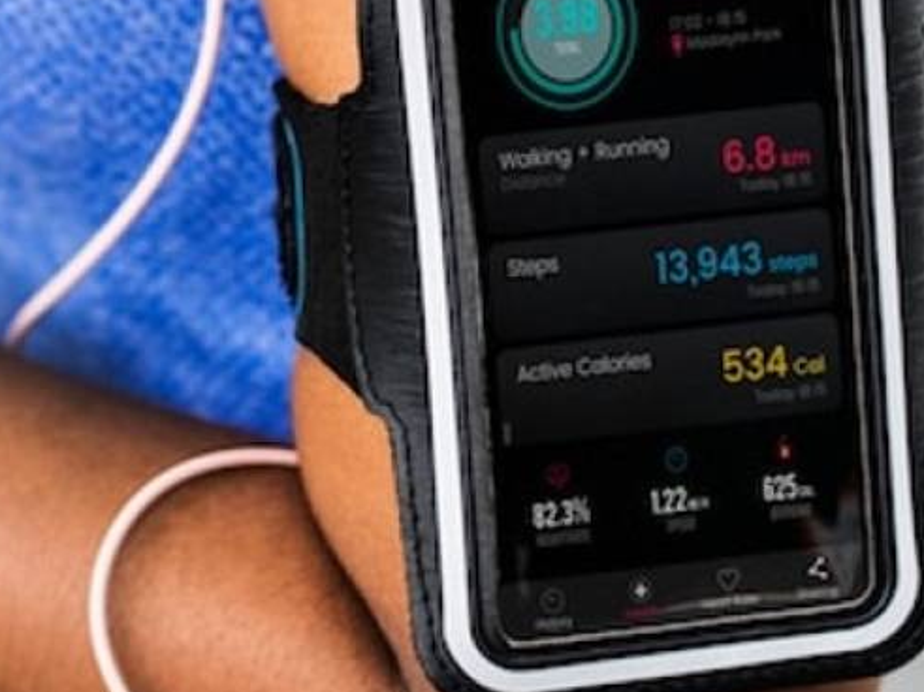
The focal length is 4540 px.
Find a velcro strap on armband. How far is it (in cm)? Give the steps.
Position in the image: (315, 224)
Edge pixels: (294, 87), (337, 377)
Size in the image = sqrt((337 - 294)^2 + (377 - 87)^2) = 293 px
Real size ≈ 5.5 cm
Depth = focal length * real size / size in the image = 4540 * 5.5 / 293 = 85.2 cm
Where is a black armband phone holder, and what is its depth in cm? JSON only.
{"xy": [640, 222], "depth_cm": 84.3}
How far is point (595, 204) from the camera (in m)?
0.839
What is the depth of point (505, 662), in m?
0.841
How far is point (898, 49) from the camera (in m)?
0.841
